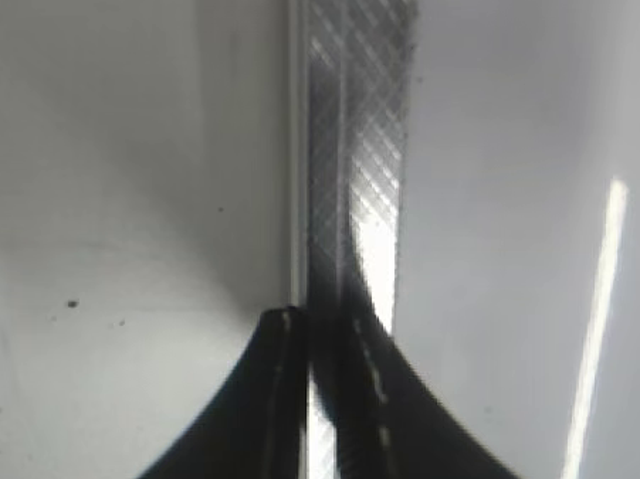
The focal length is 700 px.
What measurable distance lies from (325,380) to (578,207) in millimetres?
53

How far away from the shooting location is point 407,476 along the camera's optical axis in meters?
0.074

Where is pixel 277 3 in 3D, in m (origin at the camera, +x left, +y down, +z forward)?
(0.006, -0.035, 0.100)

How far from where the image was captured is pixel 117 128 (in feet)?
0.340

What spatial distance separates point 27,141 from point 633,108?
9.7 centimetres

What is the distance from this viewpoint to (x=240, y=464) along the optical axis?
76 mm

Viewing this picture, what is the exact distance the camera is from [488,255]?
0.124 metres

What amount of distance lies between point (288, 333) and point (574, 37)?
64 millimetres

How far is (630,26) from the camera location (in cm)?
10.9

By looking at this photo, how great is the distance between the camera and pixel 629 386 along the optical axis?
5.71 inches

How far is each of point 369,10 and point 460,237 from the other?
1.69 inches

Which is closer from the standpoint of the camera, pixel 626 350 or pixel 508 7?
pixel 508 7

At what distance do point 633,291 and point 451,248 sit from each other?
3.8 cm

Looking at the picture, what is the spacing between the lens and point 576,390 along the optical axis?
14.3 centimetres

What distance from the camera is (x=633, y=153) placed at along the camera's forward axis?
120 millimetres

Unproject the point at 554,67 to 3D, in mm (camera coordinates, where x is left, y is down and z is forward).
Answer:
(-37, -27, 110)

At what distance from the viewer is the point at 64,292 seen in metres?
0.116

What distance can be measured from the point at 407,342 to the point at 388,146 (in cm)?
4.0

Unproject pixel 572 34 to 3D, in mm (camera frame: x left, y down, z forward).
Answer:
(-39, -32, 108)

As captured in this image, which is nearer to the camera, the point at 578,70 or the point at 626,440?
the point at 578,70

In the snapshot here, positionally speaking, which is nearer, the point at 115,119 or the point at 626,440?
the point at 115,119
